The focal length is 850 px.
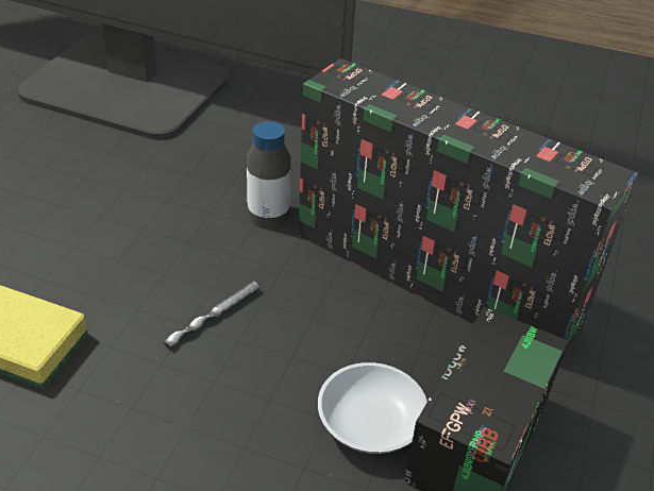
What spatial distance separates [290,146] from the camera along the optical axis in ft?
3.171

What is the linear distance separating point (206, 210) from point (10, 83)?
357 millimetres

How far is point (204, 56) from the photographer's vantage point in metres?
1.109

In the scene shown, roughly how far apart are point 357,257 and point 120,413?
269 millimetres

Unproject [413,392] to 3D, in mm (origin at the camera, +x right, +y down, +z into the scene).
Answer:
(70, 119, 689)

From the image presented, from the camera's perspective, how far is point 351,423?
0.677m

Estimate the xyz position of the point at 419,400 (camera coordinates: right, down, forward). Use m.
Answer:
(0.074, 0.124, 0.682)

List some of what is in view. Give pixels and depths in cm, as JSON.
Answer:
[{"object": "bowl", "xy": [371, 407], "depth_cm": 69.0}, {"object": "bottle", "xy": [268, 176], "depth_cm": 81.3}, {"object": "box", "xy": [484, 413], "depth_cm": 60.0}, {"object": "sponge", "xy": [12, 334], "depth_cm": 70.1}]

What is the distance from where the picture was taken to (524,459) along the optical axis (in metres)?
0.665

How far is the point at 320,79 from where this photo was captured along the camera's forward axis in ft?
2.428

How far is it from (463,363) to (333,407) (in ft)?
0.382

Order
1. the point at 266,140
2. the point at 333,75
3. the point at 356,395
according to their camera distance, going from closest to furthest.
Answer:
the point at 356,395 < the point at 333,75 < the point at 266,140

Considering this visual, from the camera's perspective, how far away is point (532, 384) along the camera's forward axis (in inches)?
24.49

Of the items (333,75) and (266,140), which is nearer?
(333,75)

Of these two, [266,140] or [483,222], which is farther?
[266,140]

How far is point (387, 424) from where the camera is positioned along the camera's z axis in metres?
0.678

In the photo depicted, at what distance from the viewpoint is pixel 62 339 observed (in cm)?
70.0

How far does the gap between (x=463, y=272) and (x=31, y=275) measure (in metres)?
0.400
